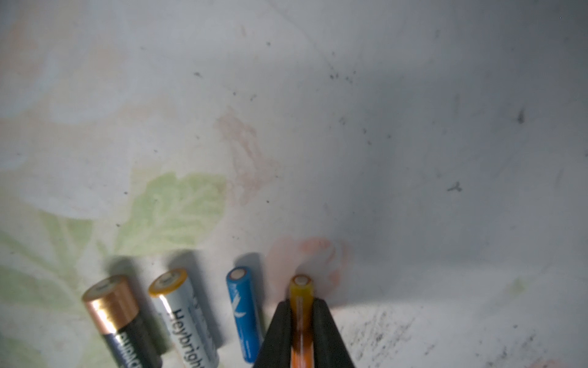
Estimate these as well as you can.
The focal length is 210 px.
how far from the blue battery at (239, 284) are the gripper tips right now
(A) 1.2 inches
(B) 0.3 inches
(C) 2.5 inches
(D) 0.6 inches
A
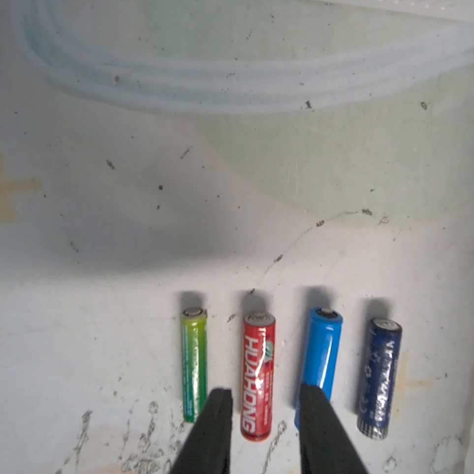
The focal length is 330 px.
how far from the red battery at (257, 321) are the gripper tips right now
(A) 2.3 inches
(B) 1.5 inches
B
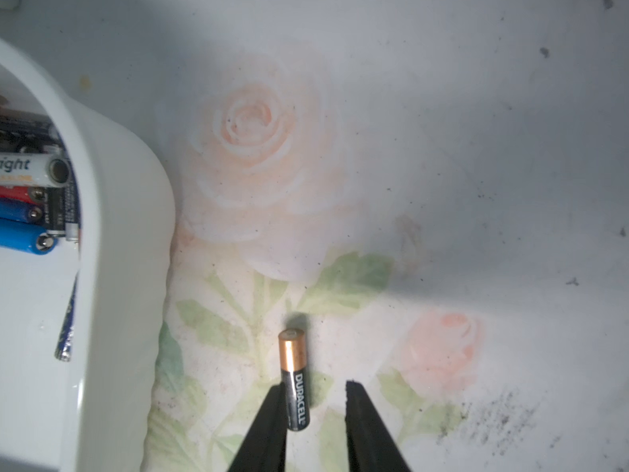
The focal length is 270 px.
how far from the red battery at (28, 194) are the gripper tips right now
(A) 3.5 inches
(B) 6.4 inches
B
